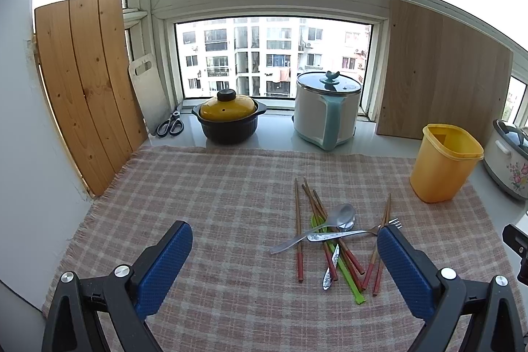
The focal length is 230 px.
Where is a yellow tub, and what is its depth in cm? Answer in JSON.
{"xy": [448, 155], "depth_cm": 32.4}
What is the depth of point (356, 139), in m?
0.604
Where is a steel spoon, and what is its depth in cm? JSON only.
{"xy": [341, 216], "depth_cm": 37.0}
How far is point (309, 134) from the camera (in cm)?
56.0
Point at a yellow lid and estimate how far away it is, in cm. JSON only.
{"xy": [226, 107], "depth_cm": 52.5}
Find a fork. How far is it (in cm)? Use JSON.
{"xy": [315, 237], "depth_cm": 33.5}
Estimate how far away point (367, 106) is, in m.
0.703
